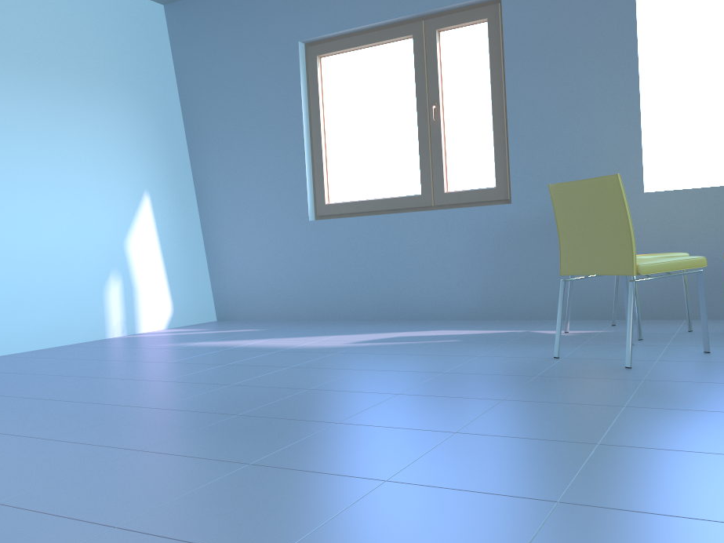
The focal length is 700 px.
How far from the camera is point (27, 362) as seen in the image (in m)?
3.59

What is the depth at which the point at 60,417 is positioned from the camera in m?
2.24

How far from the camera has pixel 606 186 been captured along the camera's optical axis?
2.51 m

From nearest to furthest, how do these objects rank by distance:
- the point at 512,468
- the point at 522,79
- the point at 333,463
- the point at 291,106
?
1. the point at 512,468
2. the point at 333,463
3. the point at 522,79
4. the point at 291,106

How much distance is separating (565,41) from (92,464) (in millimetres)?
3474

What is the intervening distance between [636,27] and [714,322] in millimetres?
1664

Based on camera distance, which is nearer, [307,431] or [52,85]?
[307,431]

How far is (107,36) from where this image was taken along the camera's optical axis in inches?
195

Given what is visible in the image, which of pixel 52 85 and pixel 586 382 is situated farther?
pixel 52 85

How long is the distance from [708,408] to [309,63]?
3820mm

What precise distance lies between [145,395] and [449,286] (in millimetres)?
2391

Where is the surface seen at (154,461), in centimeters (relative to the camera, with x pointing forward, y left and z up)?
(168, 50, -46)

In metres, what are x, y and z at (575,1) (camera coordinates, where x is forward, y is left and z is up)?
(3.99, -1.22, 1.55)

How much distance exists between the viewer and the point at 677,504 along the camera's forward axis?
1212mm

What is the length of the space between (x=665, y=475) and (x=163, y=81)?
4897 mm

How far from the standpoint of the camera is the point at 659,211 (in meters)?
3.83

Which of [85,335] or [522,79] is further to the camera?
[85,335]

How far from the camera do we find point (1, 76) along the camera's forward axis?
4166 millimetres

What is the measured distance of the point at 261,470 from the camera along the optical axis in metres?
1.55

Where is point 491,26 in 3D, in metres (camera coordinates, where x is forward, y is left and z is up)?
(4.29, -0.80, 1.51)

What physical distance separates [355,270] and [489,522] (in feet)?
11.9

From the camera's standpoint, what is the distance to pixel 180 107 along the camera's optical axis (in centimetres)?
548

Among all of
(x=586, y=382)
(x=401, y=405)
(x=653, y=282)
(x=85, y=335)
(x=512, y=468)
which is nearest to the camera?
(x=512, y=468)
